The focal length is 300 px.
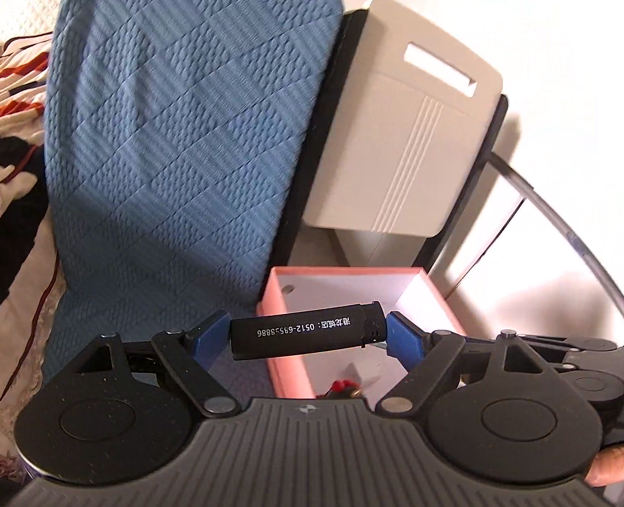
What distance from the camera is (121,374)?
0.214 feet

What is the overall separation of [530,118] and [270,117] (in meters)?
0.553

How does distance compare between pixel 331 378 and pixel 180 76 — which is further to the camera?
pixel 331 378

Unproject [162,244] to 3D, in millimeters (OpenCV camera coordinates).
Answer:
(-217, -12, 408)

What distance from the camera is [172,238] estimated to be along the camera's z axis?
1.334ft

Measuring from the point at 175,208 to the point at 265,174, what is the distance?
0.128 meters

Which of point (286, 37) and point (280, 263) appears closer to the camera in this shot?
point (286, 37)

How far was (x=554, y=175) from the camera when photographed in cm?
44.1

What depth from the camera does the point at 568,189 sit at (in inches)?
16.25

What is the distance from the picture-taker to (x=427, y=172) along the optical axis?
1.484 ft

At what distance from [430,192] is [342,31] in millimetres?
297

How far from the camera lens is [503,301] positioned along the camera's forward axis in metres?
0.540

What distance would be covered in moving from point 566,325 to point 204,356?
587mm

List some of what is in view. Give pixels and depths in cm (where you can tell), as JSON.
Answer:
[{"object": "white cabinet", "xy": [556, 121], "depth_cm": 42.1}, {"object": "open pink box", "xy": [294, 367], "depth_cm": 34.9}, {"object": "blue textured cushion", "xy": [170, 155], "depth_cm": 33.1}, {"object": "black cable", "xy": [574, 240]}, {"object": "black lighter", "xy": [308, 333], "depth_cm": 13.8}]

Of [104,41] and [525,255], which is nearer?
[104,41]

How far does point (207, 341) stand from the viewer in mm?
112

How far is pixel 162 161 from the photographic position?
0.332 metres

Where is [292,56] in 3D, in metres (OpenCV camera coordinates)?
(-0.021, -0.220, 0.292)
